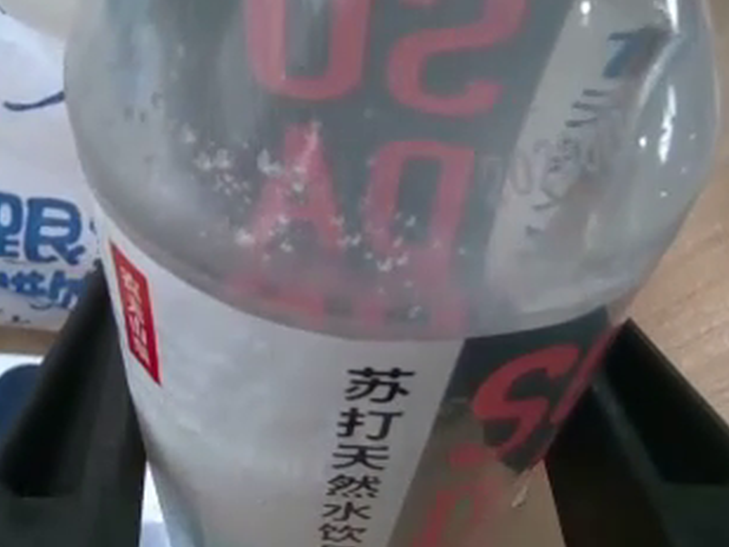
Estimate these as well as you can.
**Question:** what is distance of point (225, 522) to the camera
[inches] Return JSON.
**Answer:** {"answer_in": 4}

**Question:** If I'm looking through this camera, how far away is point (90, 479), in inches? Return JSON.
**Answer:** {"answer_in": 3}

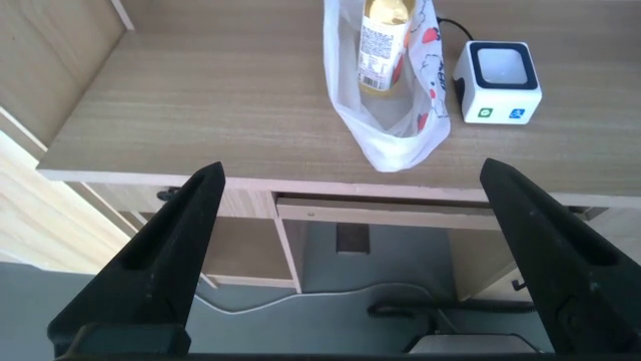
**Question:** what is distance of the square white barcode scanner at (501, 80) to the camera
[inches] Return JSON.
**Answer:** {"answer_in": 19}

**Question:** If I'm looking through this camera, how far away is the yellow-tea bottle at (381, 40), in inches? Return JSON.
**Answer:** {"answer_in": 18}

